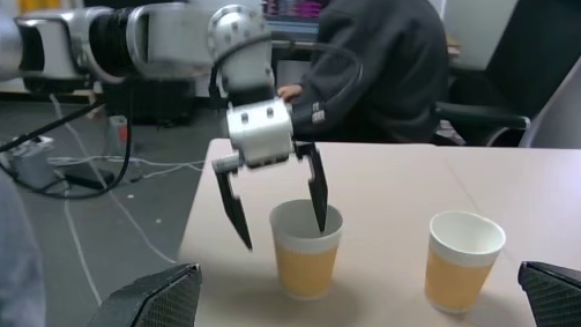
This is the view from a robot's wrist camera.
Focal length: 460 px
Along the viewing direction, how far away is the cup at pixel (453, 287)? Use a full sentence. The cup at pixel (453, 287) appears at a camera distance of 0.450 m.
How about the cup at pixel (453, 287), does it exceed 0.05 m across? (Y/N) Y.
How long is the cup at pixel (453, 287) in reality? Use a full sentence. The physical length of the cup at pixel (453, 287) comes to roughly 0.102 m.
